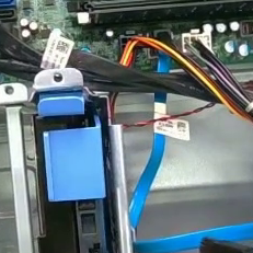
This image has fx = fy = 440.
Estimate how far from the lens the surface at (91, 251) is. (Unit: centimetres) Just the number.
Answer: 16
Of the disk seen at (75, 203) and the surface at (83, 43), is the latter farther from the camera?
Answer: yes
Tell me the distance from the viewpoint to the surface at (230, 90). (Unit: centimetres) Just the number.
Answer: 25
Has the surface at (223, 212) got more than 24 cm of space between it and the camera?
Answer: yes
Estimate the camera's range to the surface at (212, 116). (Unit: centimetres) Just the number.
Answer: 33
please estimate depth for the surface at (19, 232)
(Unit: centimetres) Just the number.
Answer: 16
